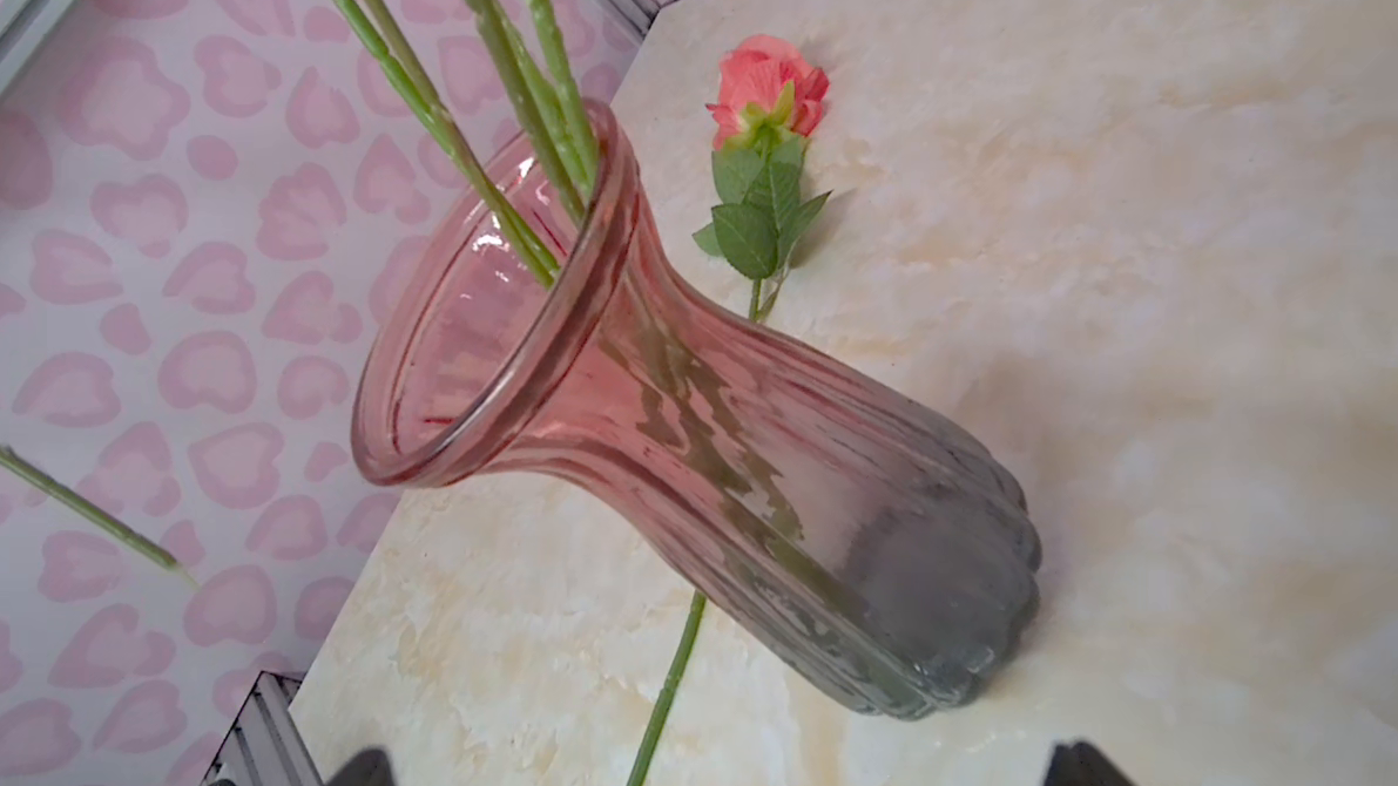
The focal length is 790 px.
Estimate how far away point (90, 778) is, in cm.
64.3
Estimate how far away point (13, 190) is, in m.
0.590
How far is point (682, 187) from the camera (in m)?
0.610
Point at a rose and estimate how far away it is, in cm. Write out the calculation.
Pixel: (774, 87)
Edges: (719, 95), (827, 80)
Size in the image = √((827 − 719)² + (95 − 80)²) = 109 px
Actual size ≈ 7.5 cm
Distance from the camera = focal length × actual size ÷ size in the image = 790 × 7.5 ÷ 109 = 54.4 cm
